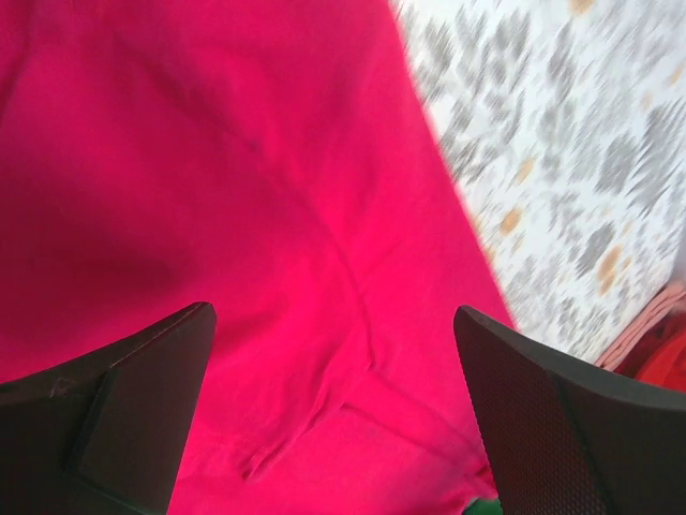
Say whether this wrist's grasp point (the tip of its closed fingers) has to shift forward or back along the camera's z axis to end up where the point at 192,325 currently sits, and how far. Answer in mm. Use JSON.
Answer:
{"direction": "back", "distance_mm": 22}

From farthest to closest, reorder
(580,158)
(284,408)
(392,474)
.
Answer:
(392,474) > (580,158) > (284,408)

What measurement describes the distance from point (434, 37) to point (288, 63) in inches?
3.24

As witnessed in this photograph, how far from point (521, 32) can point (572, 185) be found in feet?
0.499

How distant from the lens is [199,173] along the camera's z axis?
0.144 m

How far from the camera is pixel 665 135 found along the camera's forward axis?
385 millimetres

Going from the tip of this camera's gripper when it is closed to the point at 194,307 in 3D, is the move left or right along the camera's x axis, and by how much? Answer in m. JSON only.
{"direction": "left", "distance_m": 0.044}

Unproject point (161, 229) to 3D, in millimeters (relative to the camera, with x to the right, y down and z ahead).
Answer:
(-60, -11, 146)

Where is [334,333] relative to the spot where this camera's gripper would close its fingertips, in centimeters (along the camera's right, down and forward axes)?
(0.2, 2.2, 8.6)

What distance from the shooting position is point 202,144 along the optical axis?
14.0 centimetres

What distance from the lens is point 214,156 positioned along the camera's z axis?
0.474 feet

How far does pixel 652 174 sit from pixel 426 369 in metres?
0.311

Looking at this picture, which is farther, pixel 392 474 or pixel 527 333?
pixel 527 333

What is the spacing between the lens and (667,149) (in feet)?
1.324

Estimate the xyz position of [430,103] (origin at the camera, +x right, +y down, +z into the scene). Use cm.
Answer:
(4.6, -7.6, 20.3)

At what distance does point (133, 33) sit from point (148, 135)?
0.093 ft

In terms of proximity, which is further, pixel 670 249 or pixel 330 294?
pixel 670 249

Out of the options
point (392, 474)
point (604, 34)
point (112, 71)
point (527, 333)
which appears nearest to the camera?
point (112, 71)

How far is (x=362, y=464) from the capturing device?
32.9 cm

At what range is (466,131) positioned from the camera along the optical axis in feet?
0.743

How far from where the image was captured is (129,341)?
0.338 feet

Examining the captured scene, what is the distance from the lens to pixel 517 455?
0.316 feet

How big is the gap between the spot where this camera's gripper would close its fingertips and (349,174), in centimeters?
6.7

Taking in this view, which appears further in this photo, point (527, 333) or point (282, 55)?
point (527, 333)

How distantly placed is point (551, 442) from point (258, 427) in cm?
18.2

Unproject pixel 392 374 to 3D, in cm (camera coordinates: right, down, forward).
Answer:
(4.1, 7.9, 29.3)

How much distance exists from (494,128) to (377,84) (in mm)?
98
